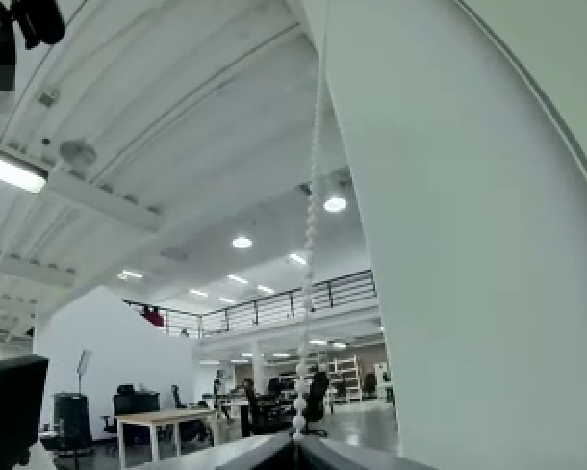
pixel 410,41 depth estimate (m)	0.33
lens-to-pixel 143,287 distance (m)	4.36
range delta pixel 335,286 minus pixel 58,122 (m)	3.16
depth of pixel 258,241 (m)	3.94
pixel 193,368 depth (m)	4.45
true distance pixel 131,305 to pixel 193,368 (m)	1.49
